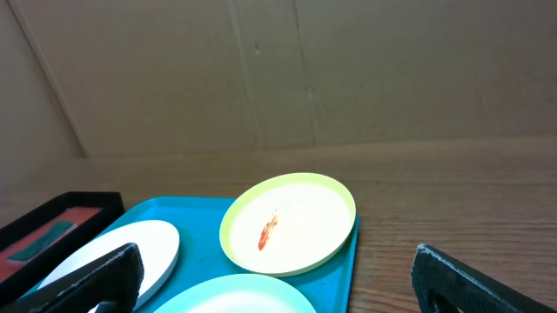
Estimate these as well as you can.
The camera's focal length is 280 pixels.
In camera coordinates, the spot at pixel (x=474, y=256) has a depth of 11.6 inches.
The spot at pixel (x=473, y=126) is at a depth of 21.0 inches.
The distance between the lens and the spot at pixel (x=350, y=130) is 24.5 inches.
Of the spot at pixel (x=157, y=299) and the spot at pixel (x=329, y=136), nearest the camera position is the spot at pixel (x=157, y=299).
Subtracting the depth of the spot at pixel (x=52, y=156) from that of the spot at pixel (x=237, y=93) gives -10.9 inches.
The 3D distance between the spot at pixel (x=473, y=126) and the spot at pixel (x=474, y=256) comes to 13.1 inches.
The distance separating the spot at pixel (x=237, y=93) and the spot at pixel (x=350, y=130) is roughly 11.0 inches.
